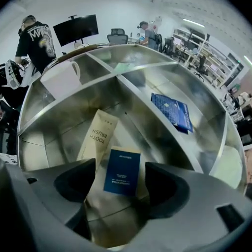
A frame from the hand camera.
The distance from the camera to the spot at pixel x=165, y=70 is 17.0 cm.
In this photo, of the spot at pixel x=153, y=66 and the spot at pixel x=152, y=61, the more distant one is the spot at pixel x=152, y=61.
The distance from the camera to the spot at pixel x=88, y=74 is 22.5 cm.
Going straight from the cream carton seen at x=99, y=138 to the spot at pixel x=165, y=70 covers 24.7 cm.
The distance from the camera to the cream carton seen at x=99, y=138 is 12.6 cm.
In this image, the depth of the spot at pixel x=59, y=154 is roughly 12.2 cm.
